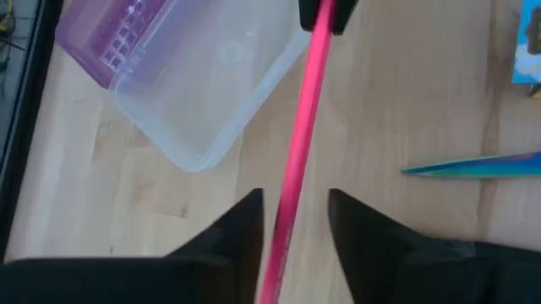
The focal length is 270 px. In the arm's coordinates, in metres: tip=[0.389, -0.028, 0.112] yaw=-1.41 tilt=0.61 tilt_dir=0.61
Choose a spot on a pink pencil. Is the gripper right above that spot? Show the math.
Pink pencil: pixel (319, 42)
Spot straight below the gripper: (297, 201)
Gap right in the picture ≈ 0.013 m
Gap up in the picture ≈ 0.057 m
Picture right, in the arm's axes = (cos(yaw), sin(yaw)) = (cos(-1.41), sin(-1.41)) = (0.160, -0.987)
Picture up, in the arm's axes = (-sin(yaw), cos(yaw)) = (0.987, 0.160)
Move = gap right * picture right + gap up * picture up = 0.013 * (0.160, -0.987) + 0.057 * (0.987, 0.160) = (0.058, -0.004) m
Goal = tip + move = (0.389, -0.028) + (0.058, -0.004) = (0.447, -0.032) m
Length of the move = sqrt(0.058^2 + (-0.004)^2) = 0.058 m
Lined up (within 0.02 m)? 0.058 >= 0.02, so no
